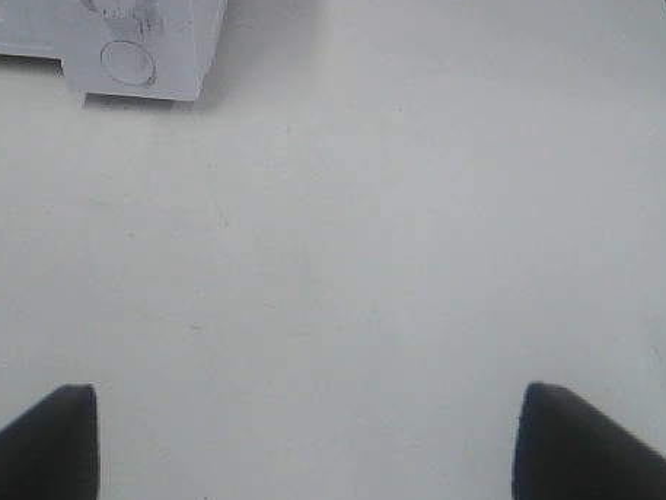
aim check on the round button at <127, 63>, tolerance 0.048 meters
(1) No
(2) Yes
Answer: 1
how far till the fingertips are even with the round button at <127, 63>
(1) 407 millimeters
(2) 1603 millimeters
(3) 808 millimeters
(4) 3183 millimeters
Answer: 1
